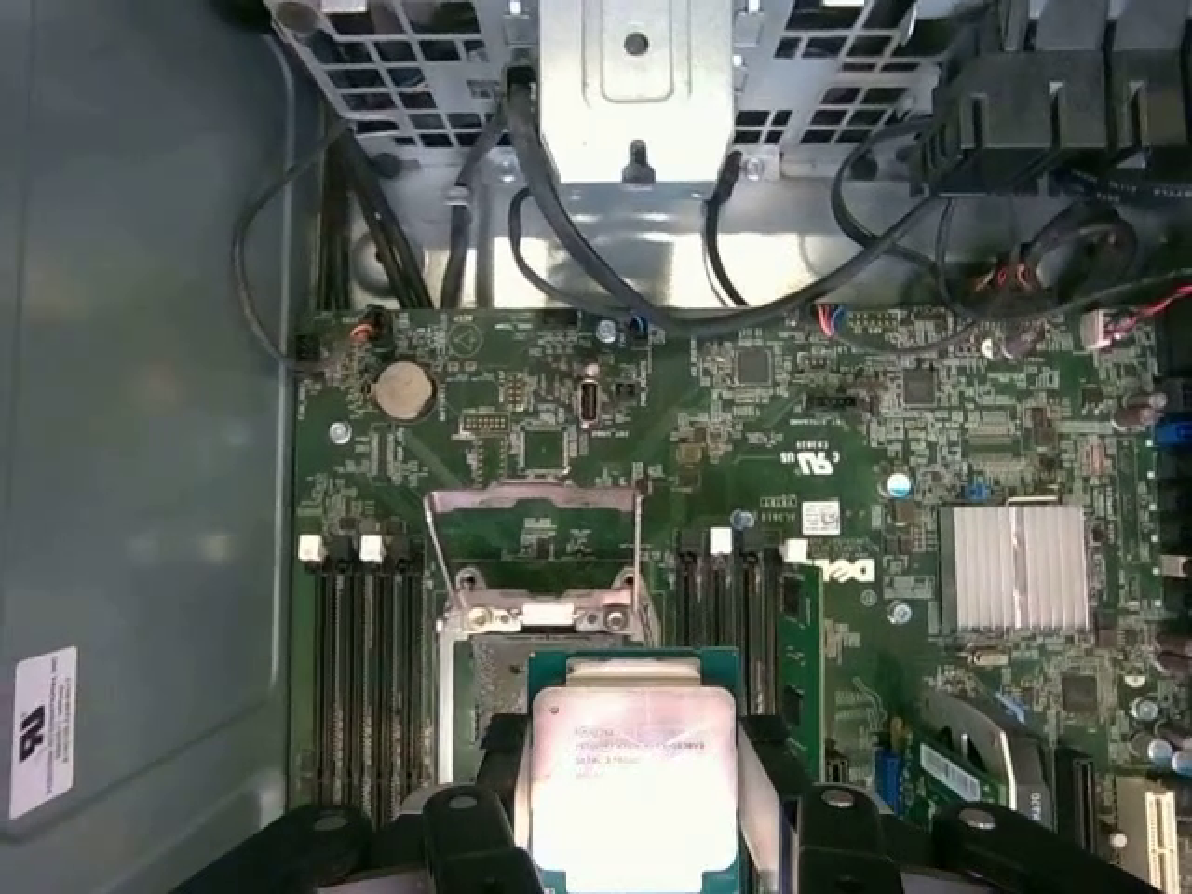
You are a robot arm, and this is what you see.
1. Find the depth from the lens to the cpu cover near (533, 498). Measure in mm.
It's about 258mm away.
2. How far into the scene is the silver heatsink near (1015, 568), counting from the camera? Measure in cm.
Its depth is about 24.3cm.
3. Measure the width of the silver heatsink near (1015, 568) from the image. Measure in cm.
The silver heatsink near (1015, 568): about 4.7cm.
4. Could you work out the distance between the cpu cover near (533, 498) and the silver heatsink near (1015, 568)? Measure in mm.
About 163mm, straight-line.
